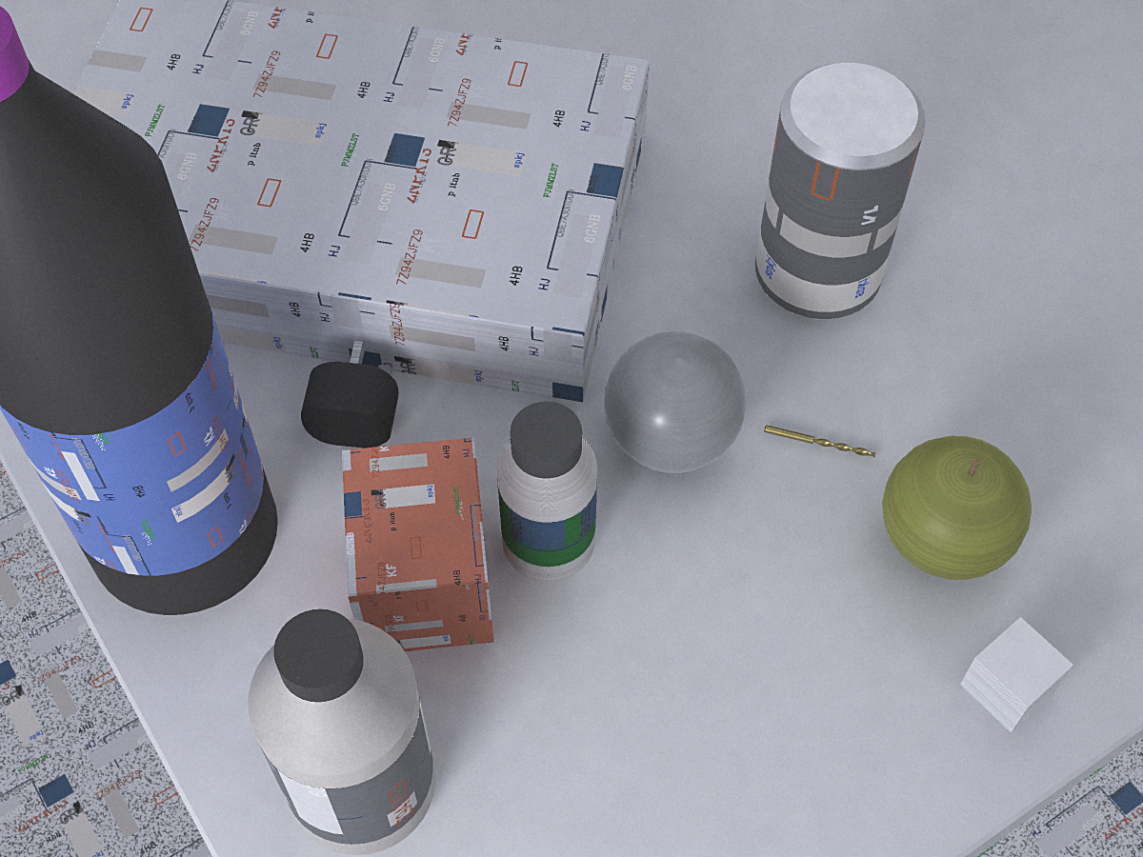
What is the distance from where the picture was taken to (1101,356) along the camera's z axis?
775 millimetres

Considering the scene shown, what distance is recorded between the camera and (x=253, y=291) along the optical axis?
2.408 feet

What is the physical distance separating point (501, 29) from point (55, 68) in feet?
0.843

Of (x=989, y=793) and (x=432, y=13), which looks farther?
(x=432, y=13)

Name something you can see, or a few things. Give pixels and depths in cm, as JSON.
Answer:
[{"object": "box", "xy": [386, 183], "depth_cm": 76.1}, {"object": "charger", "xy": [350, 402], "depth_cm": 71.6}]

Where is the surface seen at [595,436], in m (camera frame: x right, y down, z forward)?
(0.012, 0.004, 0.749)

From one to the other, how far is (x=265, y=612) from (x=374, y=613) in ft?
0.240

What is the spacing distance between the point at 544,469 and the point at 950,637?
206mm

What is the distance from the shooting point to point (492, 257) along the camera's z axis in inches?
28.98

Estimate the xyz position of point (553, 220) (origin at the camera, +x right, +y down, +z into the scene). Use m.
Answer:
(-0.009, -0.101, 0.748)

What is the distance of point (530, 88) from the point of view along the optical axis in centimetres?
79.5

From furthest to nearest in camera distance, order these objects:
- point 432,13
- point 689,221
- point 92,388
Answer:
point 432,13
point 689,221
point 92,388

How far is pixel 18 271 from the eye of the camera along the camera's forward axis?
495mm

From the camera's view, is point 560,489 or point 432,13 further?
point 432,13

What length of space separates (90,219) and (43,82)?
4.5cm

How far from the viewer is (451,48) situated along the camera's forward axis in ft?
2.660

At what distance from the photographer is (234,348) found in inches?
30.58

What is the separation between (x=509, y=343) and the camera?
2.389 feet
